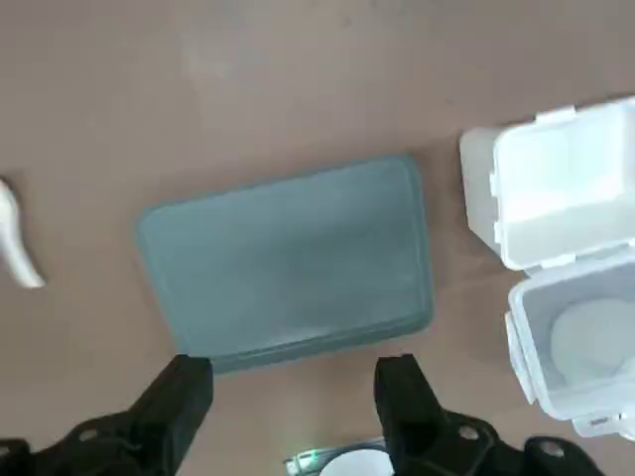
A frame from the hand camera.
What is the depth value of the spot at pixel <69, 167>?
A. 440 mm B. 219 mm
A
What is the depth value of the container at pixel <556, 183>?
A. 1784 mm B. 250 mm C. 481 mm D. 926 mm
C
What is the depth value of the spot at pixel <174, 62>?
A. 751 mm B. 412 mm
B
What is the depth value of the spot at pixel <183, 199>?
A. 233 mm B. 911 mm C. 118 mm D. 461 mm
D
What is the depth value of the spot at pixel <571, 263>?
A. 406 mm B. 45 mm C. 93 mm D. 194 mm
A
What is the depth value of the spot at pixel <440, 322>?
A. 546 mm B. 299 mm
A
